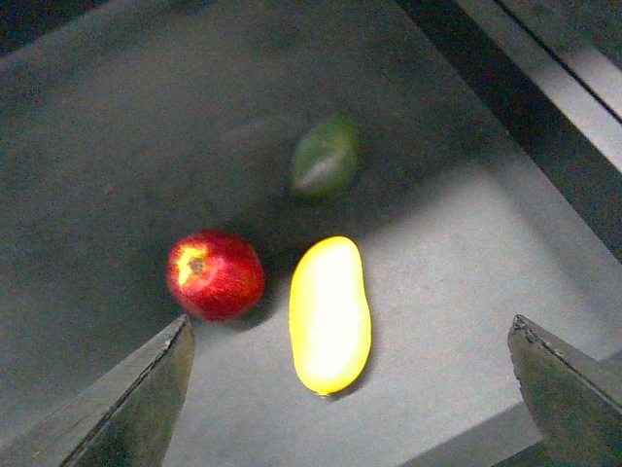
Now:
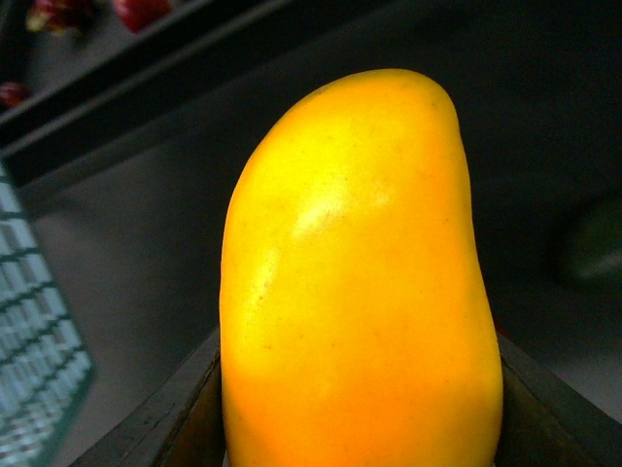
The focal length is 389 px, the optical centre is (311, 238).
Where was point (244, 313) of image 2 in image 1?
moved
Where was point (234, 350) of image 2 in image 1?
moved
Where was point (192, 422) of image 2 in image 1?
on the gripper
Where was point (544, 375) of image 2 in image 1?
on the gripper
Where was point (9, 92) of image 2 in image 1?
out of view
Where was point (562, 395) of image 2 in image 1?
on the gripper
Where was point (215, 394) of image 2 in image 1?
on the gripper
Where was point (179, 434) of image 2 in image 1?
on the gripper
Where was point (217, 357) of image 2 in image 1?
on the gripper
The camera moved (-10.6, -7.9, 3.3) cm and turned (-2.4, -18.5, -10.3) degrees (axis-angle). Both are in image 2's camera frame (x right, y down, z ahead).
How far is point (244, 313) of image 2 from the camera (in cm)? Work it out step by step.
In image 1: it moved, so can't triangulate
Depth ≈ 7.2 cm
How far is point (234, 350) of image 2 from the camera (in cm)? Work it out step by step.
In image 1: it moved, so can't triangulate
Depth ≈ 7.3 cm
